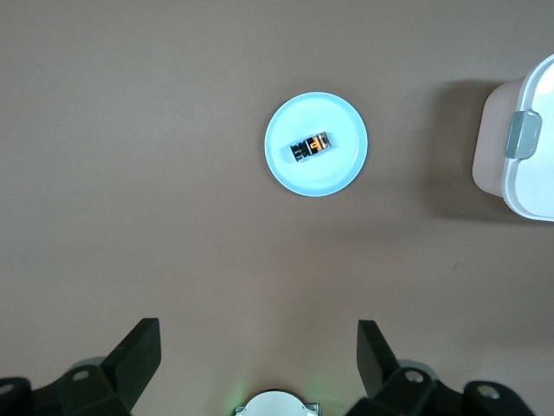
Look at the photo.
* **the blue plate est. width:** 186 millimetres
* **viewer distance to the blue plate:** 609 millimetres
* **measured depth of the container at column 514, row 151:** 473 millimetres
